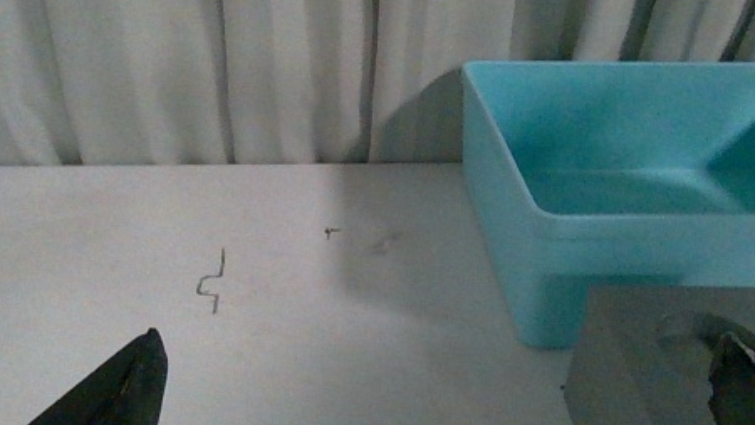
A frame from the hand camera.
Query: From the wrist camera, does the box at pixel [638, 387] show up left or right of the gripper? Use a full sentence.
Result: Measured against the claw, the box at pixel [638, 387] lies right.
Query: how far ahead of the gripper tips is the box at pixel [638, 387] along its axis
[meters] Use a full sentence.
Result: Projected onto the approach axis, the distance from the fingertips to the box at pixel [638, 387] comes to 0.128 m.
Query: need the TCP aimed at the box at pixel [638, 387], camera frame up or down? Use a full sentence.
Result: As shown by the wrist cam, the gripper reaches the box at pixel [638, 387] in aim by moving down.
